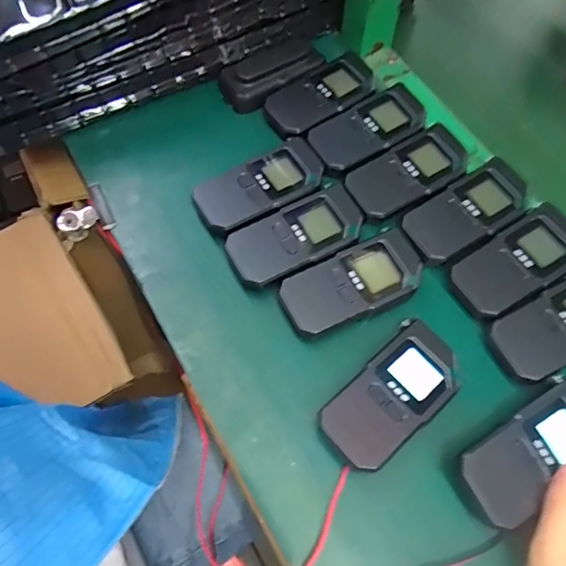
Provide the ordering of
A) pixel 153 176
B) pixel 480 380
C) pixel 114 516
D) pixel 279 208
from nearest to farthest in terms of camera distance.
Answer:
pixel 114 516
pixel 480 380
pixel 279 208
pixel 153 176

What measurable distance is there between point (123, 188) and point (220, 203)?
101 millimetres

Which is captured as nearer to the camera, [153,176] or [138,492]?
[138,492]

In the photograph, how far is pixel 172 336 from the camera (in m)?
0.367

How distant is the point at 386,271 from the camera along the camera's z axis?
0.374 metres

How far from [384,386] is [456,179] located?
0.660ft

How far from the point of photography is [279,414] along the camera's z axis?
1.112 feet

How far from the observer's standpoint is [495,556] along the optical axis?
301 mm

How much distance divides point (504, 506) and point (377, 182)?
0.268 meters

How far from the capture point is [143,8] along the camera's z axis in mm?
408

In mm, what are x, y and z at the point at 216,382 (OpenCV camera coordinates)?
(-50, 74, 351)

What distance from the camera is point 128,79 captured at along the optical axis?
448mm

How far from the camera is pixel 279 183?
409 millimetres

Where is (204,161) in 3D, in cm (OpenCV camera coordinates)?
(-7.3, -11.2, 44.0)

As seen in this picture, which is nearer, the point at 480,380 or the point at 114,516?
the point at 114,516

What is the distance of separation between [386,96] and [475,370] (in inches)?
10.42

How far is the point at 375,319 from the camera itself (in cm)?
37.8

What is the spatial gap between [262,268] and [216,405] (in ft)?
0.363

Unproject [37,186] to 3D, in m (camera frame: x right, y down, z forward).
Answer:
(-0.233, -0.091, 0.453)

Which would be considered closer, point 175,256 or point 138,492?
point 138,492

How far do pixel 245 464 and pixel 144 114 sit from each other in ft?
1.117

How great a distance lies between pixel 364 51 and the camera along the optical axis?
49.1cm

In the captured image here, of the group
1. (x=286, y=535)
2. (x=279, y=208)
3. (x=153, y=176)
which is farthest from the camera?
(x=153, y=176)
